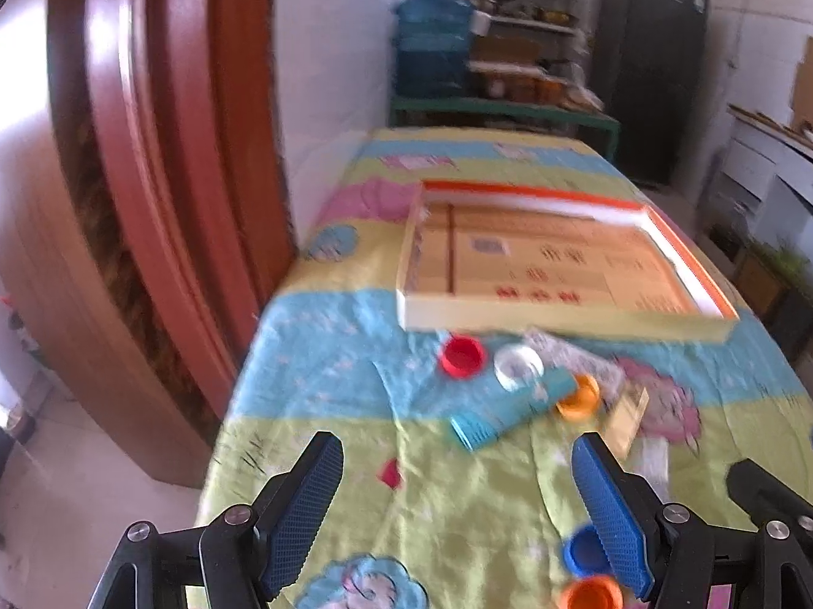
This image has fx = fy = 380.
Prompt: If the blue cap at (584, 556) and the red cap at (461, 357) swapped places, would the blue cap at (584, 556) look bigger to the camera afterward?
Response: no

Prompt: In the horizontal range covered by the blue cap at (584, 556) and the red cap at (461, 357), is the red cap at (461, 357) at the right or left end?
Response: left

